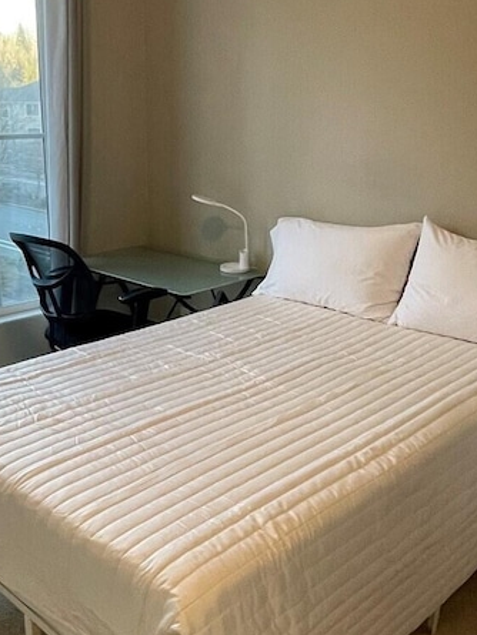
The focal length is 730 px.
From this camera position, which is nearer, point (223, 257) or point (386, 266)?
point (386, 266)

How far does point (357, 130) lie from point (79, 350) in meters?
1.49

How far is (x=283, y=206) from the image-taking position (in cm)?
340

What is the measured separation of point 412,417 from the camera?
1.97 m

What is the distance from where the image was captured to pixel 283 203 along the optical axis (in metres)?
3.40

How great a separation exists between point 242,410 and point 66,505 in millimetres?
629

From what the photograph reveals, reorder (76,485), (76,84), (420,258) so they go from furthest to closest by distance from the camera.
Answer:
(76,84), (420,258), (76,485)

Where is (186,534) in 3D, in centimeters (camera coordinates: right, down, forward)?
(-10, 43, 142)

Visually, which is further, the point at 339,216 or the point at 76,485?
the point at 339,216

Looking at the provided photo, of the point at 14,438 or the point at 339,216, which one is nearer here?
the point at 14,438

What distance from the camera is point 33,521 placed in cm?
154

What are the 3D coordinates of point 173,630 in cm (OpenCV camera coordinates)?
(-11, 55, 123)

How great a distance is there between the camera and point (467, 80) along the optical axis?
2774 mm

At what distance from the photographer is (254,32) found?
3373 millimetres

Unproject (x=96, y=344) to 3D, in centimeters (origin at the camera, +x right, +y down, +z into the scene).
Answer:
(-50, 10, 252)

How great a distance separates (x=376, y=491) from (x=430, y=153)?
1674mm

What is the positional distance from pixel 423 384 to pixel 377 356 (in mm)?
274

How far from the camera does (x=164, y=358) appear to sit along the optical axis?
2.40 meters

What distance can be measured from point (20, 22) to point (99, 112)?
532 millimetres

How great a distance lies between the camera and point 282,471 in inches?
65.6

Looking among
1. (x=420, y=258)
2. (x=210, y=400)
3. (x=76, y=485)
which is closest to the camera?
(x=76, y=485)

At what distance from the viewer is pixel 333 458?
5.68 ft

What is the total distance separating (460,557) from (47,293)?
1966 mm
